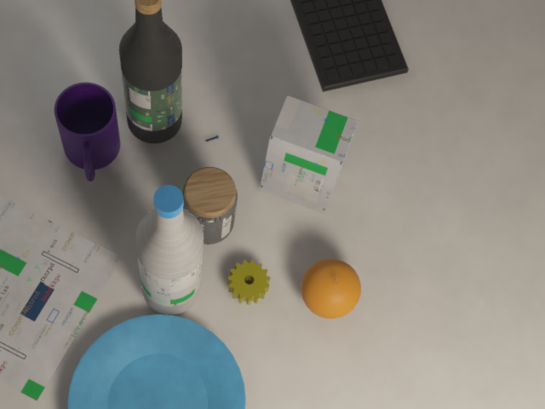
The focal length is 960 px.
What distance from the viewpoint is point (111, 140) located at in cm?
124.7

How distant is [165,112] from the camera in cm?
124.3

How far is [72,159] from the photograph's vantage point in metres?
1.281

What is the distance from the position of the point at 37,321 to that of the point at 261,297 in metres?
0.285

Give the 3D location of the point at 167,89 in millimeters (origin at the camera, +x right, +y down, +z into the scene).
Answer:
(-130, -142, 1190)

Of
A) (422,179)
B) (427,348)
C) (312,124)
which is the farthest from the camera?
(422,179)

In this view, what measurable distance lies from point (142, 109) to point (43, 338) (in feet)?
1.034

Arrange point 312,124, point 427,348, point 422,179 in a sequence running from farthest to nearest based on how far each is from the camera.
point 422,179 > point 427,348 > point 312,124

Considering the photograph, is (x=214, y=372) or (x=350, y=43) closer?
(x=214, y=372)

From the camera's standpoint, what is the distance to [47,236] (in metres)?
1.256

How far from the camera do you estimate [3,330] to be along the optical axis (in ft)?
3.954

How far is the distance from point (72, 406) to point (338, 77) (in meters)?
0.578

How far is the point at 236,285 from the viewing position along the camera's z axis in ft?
4.038

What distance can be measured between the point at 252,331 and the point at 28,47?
515 millimetres

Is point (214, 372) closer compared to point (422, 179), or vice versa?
point (214, 372)

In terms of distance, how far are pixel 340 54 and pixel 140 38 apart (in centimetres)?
36.9

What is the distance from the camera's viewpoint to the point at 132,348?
1.202m

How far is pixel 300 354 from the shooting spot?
4.027ft

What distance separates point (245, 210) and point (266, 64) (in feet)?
0.751

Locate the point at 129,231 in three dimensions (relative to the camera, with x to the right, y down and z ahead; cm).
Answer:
(-18.8, 3.5, 126.9)

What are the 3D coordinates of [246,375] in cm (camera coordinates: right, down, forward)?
(-3.3, 21.5, 121.1)

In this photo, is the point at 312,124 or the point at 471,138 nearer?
the point at 312,124

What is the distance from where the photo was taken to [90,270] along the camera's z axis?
1.244 meters
